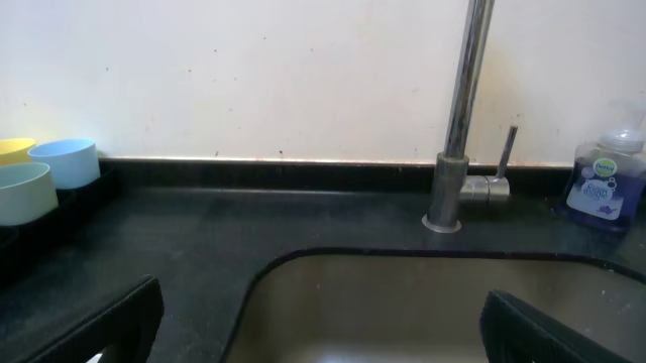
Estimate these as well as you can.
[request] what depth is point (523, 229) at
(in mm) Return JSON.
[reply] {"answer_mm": 425}
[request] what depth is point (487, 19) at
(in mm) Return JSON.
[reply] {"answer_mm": 341}
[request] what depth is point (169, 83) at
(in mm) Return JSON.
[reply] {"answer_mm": 470}
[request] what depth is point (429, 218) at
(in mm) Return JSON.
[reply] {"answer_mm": 432}
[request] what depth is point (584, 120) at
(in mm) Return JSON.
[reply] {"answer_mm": 478}
